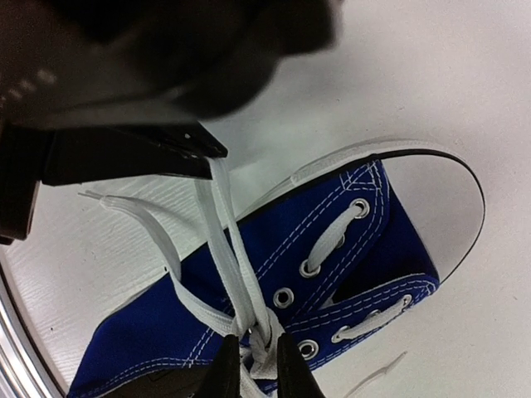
**need to line up on the shoe, how much each way
Report lengths in millimetres.**
right 43 mm; up 21 mm

**how much further forward from the jaw tips to the shoe
Report lengths in millimetres.**
roughly 38 mm

